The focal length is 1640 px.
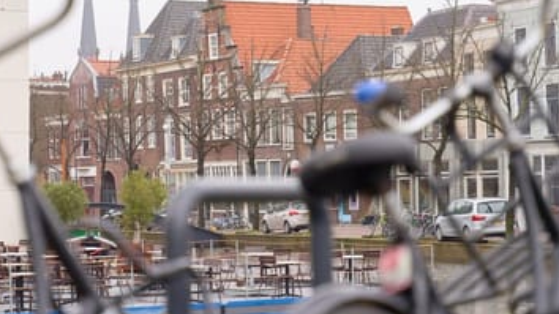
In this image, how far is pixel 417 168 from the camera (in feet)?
7.16

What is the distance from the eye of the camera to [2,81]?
80.5 ft

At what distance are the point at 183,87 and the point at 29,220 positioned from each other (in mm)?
53714

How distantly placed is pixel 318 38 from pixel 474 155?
52586 millimetres

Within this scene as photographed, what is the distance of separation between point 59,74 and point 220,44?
20443mm

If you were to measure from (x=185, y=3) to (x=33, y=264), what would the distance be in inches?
2306

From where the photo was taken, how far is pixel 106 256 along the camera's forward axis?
20.6 metres

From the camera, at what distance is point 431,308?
2.16 m

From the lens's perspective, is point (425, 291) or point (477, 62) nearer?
point (425, 291)

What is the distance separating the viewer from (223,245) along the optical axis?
115 ft

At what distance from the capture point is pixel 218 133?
46405mm

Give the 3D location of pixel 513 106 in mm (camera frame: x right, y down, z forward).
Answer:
(5320, -1150, 37559)

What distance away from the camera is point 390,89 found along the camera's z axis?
2095mm

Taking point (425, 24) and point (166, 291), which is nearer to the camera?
point (166, 291)

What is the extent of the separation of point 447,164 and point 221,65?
42.4 feet

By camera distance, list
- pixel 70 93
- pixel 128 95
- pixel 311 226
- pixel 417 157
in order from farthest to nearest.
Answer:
pixel 70 93
pixel 128 95
pixel 311 226
pixel 417 157

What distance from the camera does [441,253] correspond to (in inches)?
1214

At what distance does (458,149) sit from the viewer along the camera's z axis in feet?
7.60

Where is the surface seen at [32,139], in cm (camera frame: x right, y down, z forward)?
(-773, -54, 5104)

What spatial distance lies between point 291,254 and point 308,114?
77.6 feet

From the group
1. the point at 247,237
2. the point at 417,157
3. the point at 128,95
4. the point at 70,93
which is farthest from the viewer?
the point at 70,93

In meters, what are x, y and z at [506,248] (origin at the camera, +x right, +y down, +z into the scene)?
(0.32, 0.13, 2.37)

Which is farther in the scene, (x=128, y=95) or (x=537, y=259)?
(x=128, y=95)
